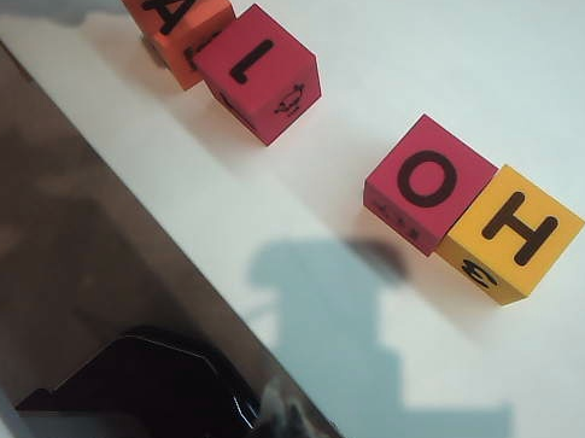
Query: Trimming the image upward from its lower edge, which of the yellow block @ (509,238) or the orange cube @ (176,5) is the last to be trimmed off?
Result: the orange cube
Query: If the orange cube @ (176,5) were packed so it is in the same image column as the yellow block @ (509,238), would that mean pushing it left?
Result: no
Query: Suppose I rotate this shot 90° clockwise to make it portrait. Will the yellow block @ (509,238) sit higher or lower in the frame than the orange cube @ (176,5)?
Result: lower
